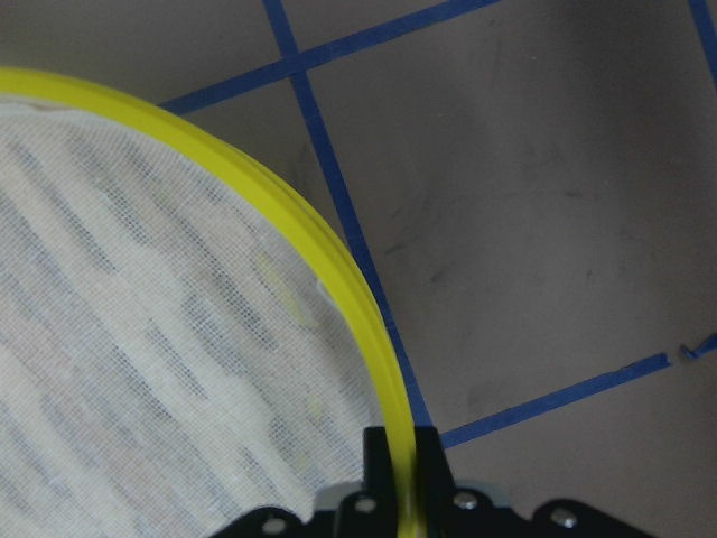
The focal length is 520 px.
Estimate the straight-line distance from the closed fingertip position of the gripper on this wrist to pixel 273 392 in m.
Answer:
0.044

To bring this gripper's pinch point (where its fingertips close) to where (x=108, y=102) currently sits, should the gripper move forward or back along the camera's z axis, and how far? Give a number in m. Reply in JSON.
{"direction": "back", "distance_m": 0.050}

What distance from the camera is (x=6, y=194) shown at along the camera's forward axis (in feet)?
0.494

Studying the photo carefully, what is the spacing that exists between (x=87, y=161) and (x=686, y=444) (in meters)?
0.356

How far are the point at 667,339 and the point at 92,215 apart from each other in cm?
31.6

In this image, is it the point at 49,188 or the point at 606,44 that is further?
the point at 606,44

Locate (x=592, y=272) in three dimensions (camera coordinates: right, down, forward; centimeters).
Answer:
(13.6, 0.4, 31.0)

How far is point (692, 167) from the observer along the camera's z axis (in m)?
0.308

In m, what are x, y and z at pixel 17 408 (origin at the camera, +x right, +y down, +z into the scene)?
(-0.110, 0.045, 0.163)

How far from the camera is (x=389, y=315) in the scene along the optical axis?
30.5 cm

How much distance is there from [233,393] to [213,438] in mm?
17

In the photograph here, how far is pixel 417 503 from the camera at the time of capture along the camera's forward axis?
0.466ft

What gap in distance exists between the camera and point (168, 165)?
5.78 inches

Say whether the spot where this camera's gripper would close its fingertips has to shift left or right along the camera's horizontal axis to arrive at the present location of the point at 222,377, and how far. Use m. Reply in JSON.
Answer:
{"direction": "left", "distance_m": 0.056}

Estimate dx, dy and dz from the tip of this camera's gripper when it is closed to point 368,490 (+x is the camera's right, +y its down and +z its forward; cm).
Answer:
(-1.0, -0.8, -4.1)

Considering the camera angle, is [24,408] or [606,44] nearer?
[24,408]

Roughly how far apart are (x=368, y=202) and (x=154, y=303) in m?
0.163

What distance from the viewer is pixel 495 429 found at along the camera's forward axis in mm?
313

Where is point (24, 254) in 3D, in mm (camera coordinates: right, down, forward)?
(-103, -3, 155)

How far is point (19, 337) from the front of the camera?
0.526 ft

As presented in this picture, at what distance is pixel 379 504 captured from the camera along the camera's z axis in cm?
11.3

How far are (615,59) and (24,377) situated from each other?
32.9 cm

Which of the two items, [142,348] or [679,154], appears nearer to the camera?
[142,348]

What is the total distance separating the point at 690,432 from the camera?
319 millimetres

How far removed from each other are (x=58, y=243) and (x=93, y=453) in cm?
6.8
